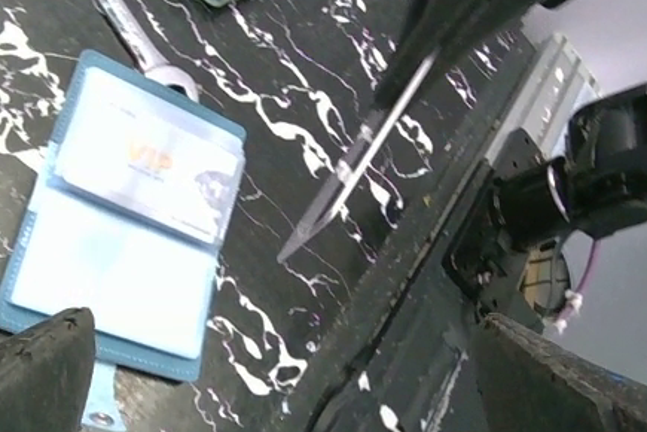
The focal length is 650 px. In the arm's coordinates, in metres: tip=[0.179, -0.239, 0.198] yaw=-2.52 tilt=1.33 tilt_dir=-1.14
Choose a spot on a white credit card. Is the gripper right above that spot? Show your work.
White credit card: at (147, 157)
Going straight down, the gripper lands at: (36, 410)
Gap right in the image: about 0.032 m
Gap up in the image: about 0.129 m
Image right, in the arm's axes = (cos(yaw), sin(yaw)) = (cos(-2.52), sin(-2.52)) = (-0.813, -0.582)
Image up, in the arm's axes = (-sin(yaw), cos(yaw)) = (0.582, -0.813)
Move = gap right * image right + gap up * image up = 0.032 * (-0.813, -0.582) + 0.129 * (0.582, -0.813) = (0.049, -0.124) m
Target = tip + move = (0.179, -0.239) + (0.049, -0.124) = (0.228, -0.363) m
Distance to move = sqrt(0.049^2 + (-0.124)^2) = 0.133 m
Lined up (within 0.02 m)? 0.133 >= 0.02, so no
